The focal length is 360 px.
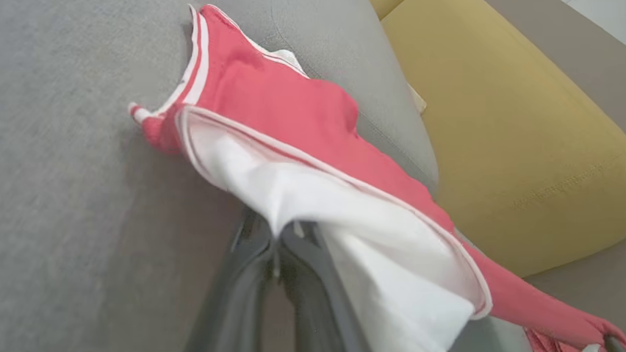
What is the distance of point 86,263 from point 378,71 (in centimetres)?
74.0

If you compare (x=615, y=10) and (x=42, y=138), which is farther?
(x=615, y=10)

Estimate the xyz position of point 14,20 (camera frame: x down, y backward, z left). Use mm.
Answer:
(-75, -151, 143)

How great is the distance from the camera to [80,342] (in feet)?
0.378

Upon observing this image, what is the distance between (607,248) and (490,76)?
48.6cm

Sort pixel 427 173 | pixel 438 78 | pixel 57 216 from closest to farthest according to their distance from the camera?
1. pixel 57 216
2. pixel 427 173
3. pixel 438 78

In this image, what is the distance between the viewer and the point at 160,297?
14.3 centimetres

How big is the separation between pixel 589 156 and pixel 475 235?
0.262 meters

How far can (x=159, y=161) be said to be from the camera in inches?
6.92

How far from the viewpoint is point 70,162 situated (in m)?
0.140

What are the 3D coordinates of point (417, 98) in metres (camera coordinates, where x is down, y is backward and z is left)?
(-0.232, -1.099, -0.309)

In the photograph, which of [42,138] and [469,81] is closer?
[42,138]

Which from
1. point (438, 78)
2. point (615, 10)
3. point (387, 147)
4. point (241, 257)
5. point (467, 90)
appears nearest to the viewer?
point (241, 257)

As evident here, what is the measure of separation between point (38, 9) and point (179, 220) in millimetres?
133

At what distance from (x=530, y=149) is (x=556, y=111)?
10.8cm

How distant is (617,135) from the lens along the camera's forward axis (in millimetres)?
745

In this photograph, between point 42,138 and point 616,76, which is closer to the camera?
point 42,138

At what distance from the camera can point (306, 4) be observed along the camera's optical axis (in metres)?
0.668

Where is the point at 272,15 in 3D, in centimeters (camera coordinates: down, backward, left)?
(-26.6, -57.6, 6.6)

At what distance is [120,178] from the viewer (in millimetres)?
154

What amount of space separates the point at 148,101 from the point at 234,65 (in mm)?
81

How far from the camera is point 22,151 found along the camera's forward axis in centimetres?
12.7

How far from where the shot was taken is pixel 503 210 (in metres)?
0.790
